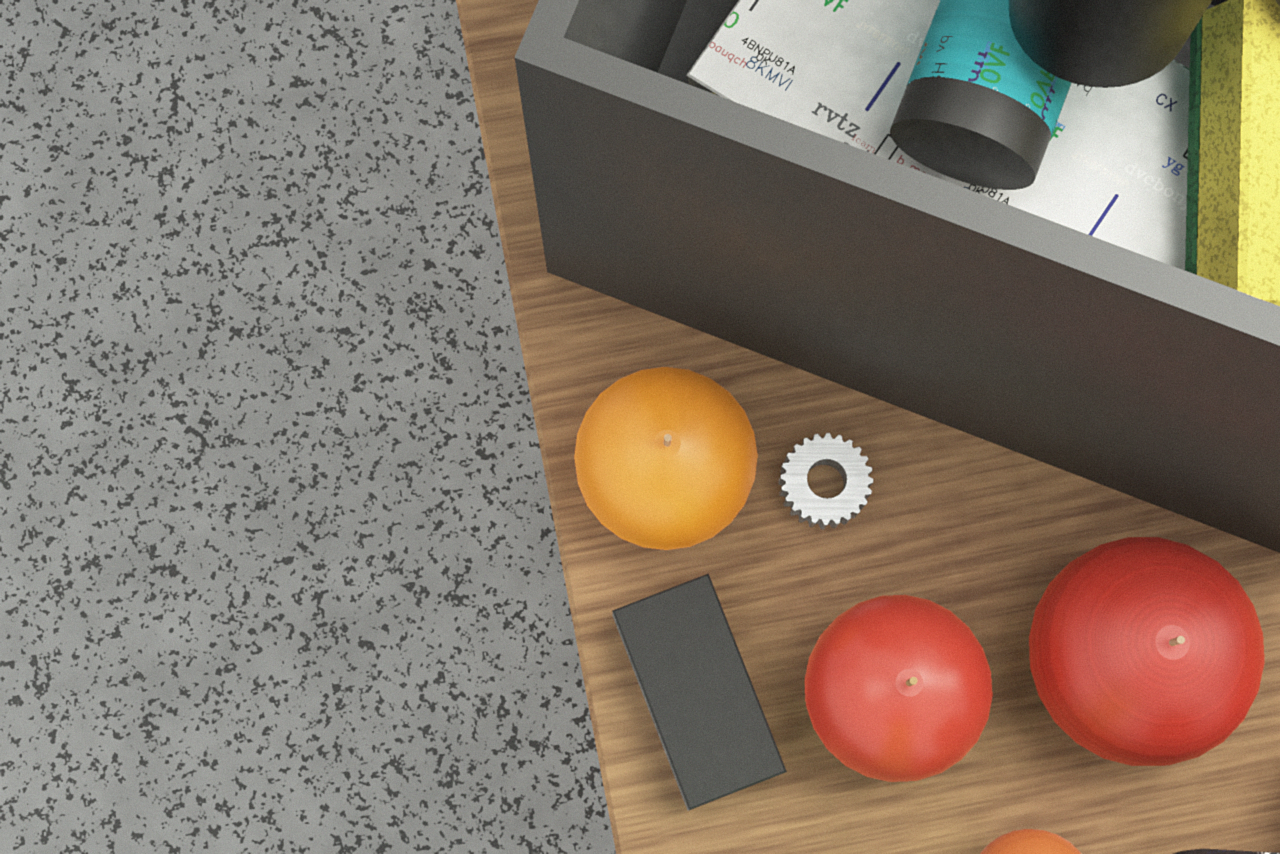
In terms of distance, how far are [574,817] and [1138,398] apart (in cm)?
104.1

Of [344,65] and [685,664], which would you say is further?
[344,65]

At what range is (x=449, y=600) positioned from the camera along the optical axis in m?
1.629

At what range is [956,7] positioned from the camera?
65.4 centimetres

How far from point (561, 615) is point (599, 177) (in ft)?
3.388

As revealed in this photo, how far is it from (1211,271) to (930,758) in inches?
7.23

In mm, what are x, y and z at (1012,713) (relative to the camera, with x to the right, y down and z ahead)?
(133, 103, 732)

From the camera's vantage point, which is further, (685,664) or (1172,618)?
(685,664)

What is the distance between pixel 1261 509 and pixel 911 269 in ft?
0.607

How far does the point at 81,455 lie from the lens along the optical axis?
164.9cm

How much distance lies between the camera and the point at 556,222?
2.261ft

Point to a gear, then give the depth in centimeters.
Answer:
[833,458], 73.6 centimeters

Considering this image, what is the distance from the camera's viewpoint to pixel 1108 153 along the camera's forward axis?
685 millimetres

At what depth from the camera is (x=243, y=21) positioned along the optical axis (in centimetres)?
171.8

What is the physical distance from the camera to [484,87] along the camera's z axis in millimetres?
775

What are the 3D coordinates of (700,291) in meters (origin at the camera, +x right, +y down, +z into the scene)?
(0.021, -0.047, 0.703)

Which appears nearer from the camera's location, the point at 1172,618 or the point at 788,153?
the point at 788,153

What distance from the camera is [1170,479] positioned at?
0.703 meters
